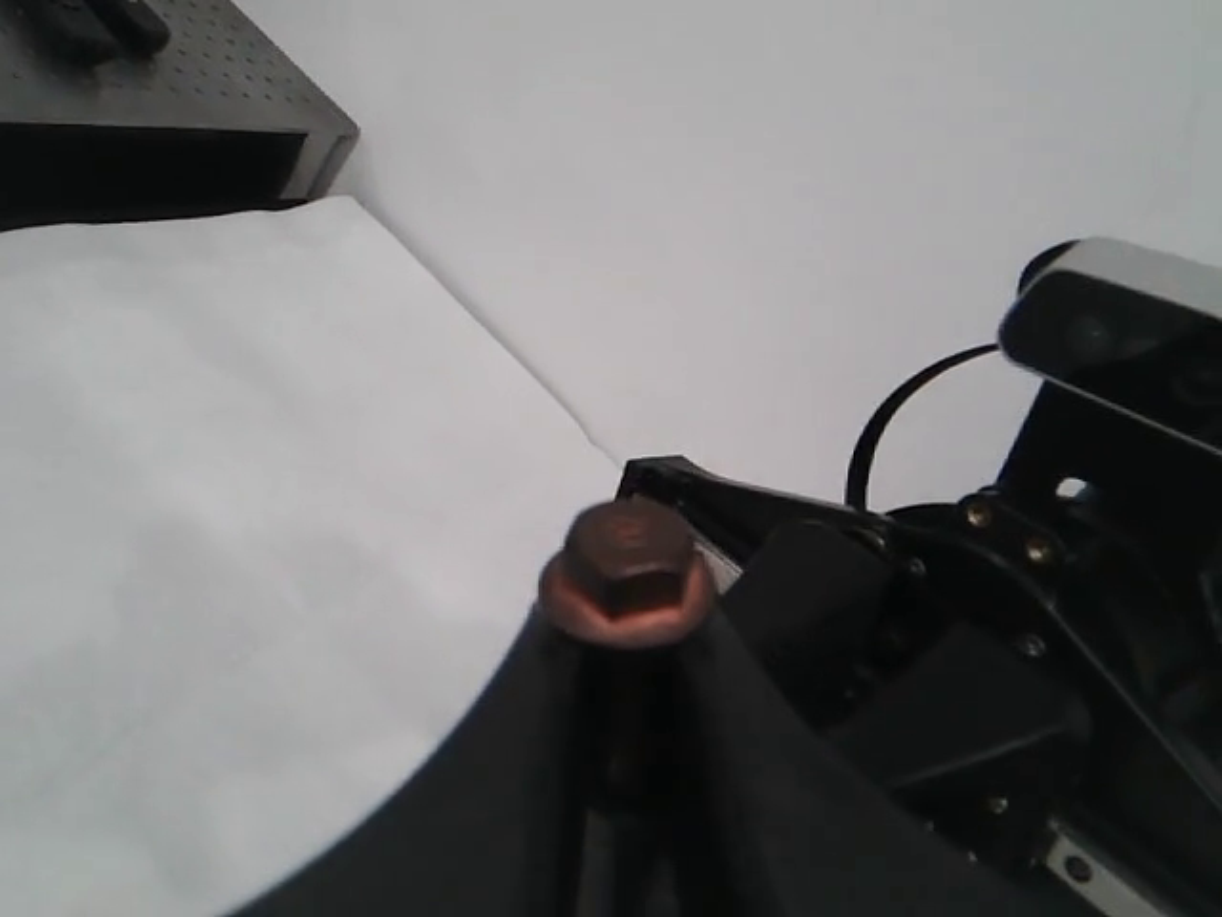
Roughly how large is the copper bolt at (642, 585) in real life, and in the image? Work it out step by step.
Real span: about 1.8 cm
Endpoints: (568, 538), (700, 623)
Apparent span = sqrt((700 - 568)^2 + (623 - 538)^2) = 157 px
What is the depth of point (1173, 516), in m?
0.19
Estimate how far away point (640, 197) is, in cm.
69.8
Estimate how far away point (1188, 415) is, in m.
0.17
